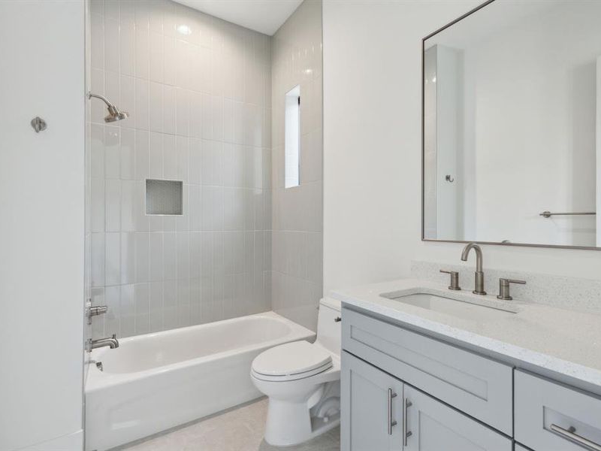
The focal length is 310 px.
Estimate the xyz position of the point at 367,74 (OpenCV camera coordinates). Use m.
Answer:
(0.40, -0.90, 1.87)

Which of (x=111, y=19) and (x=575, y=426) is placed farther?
(x=111, y=19)

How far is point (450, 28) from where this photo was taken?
1434 mm

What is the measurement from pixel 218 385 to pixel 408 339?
4.70ft

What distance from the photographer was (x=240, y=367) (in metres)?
2.02

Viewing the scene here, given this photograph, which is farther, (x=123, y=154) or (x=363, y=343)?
(x=123, y=154)

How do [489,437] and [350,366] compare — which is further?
[350,366]

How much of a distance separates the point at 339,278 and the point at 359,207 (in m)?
0.51

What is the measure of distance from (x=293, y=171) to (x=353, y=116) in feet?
2.82

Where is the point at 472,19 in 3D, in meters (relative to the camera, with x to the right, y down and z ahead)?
(0.74, -0.89, 1.35)

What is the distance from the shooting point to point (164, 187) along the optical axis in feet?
7.94

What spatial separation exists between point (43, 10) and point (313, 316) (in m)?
2.24

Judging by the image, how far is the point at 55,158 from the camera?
132 centimetres

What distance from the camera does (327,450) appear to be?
1.63 m

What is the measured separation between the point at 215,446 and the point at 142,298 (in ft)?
3.85

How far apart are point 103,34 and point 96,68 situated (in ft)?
0.82

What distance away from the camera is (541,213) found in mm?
1151

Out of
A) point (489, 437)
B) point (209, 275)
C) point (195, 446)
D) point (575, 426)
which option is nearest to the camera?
point (575, 426)

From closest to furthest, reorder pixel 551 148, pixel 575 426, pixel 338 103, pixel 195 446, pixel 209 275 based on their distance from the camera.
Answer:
pixel 575 426
pixel 551 148
pixel 195 446
pixel 338 103
pixel 209 275

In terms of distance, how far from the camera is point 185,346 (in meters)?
2.41

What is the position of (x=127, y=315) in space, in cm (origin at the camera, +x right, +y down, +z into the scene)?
(-127, 66, 226)

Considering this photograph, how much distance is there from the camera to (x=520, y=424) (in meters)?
0.71

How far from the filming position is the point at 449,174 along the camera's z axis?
1.45 meters
